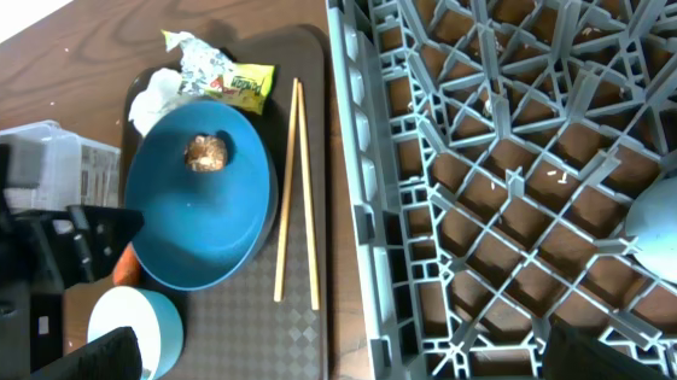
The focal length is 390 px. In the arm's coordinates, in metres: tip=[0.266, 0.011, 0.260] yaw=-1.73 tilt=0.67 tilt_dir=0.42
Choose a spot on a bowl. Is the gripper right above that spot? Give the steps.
Bowl: pixel (208, 210)
Spot straight below the gripper: (469, 289)
Gap right in the image ~ -0.291 m
Gap up in the image ~ 0.082 m
Image right, in the arm's axes = (cos(yaw), sin(yaw)) = (cos(-1.73), sin(-1.73)) = (-0.159, -0.987)
Image up, in the arm's axes = (-sin(yaw), cos(yaw)) = (0.987, -0.159)
Move = gap right * image right + gap up * image up = -0.291 * (-0.159, -0.987) + 0.082 * (0.987, -0.159) = (0.127, 0.274) m
Target = tip + move = (0.266, 0.011) + (0.127, 0.274) = (0.393, 0.285) m
Distance to move = sqrt(0.127**2 + 0.274**2) = 0.302 m
Lined up (within 0.02 m)? 0.302 >= 0.02, so no
